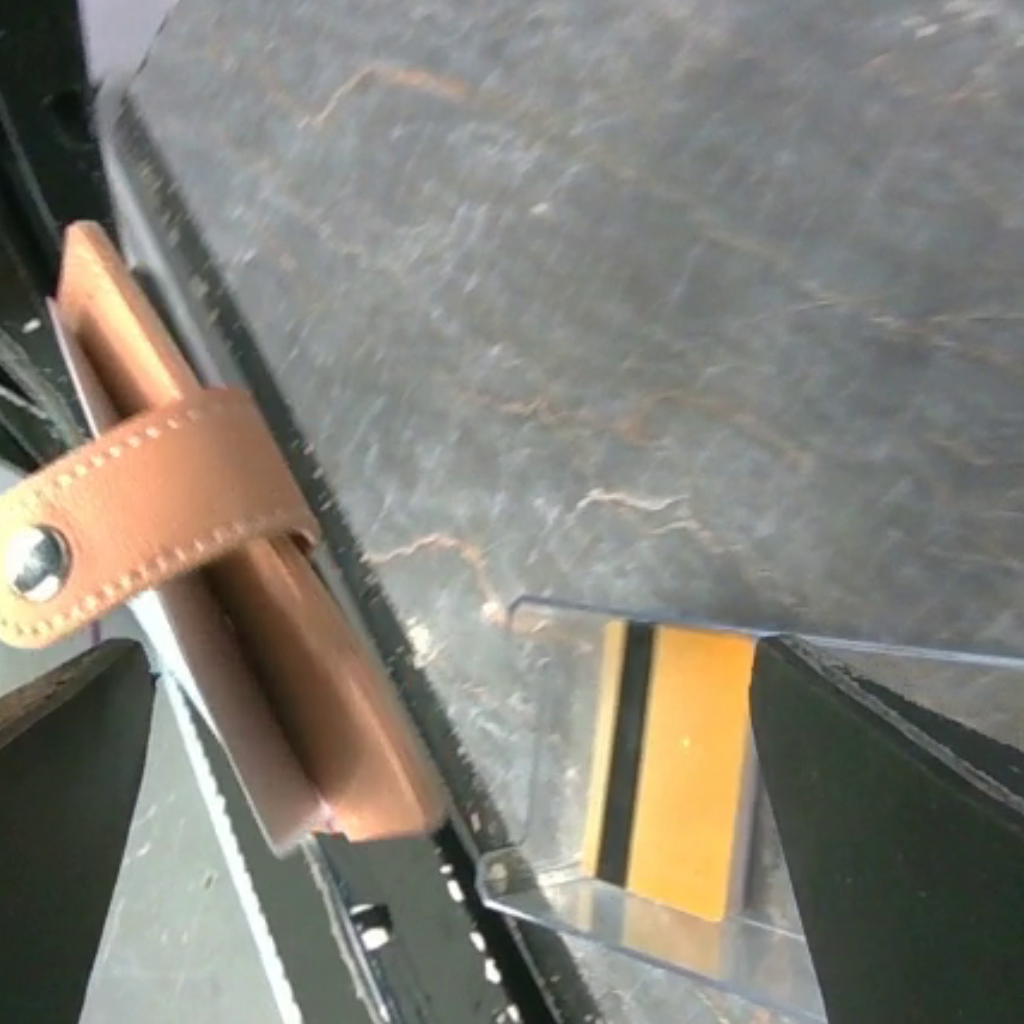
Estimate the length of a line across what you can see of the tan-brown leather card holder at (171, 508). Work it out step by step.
True size ≈ 4.1 cm
Edge pixels: (21, 647), (304, 501)
Size in pixels = √((304 − 21)² + (647 − 501)²) = 318 px
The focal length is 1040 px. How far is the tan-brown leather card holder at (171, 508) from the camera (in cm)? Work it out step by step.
Distance = focal length × true size ÷ size in pixels = 1040 × 4.1 ÷ 318 = 13.4 cm
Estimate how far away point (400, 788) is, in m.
0.155
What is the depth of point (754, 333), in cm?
34.2
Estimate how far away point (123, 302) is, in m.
0.155
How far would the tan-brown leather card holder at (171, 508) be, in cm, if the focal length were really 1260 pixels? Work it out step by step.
Distance = focal length × true size ÷ size in pixels = 1260 × 4.1 ÷ 318 = 16.2 cm
